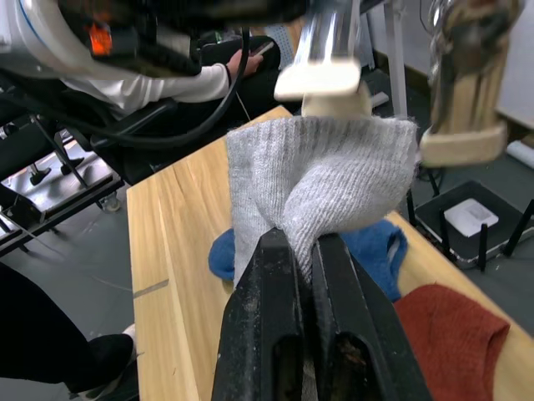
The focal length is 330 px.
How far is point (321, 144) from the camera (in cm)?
10.1
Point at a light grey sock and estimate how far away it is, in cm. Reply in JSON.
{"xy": [310, 177], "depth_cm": 9.5}
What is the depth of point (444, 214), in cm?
93.6
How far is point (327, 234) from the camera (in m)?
0.085
